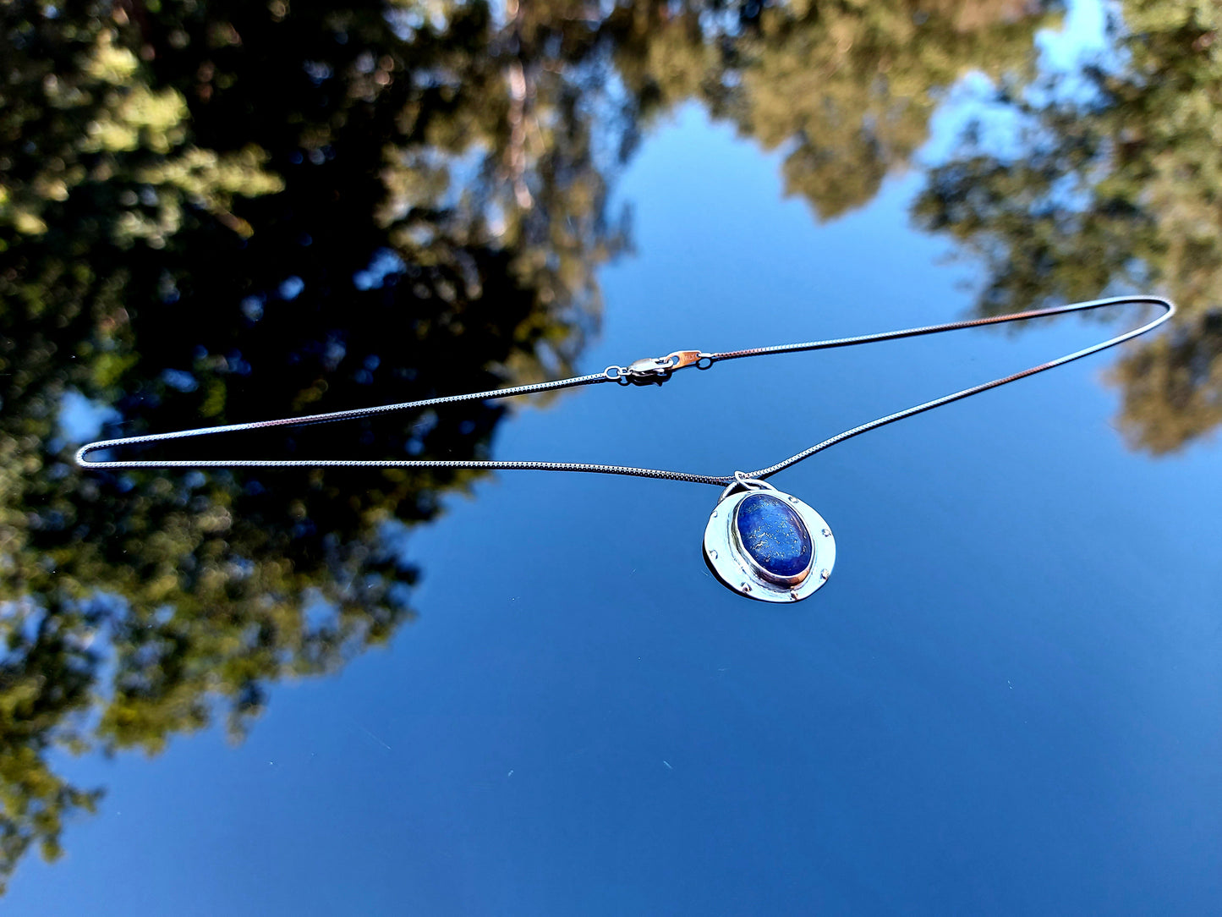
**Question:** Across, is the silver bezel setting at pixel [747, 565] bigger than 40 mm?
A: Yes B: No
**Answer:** B: No

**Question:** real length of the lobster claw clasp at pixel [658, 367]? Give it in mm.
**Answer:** 22 mm

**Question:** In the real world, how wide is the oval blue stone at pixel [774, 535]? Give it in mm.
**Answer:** 11 mm

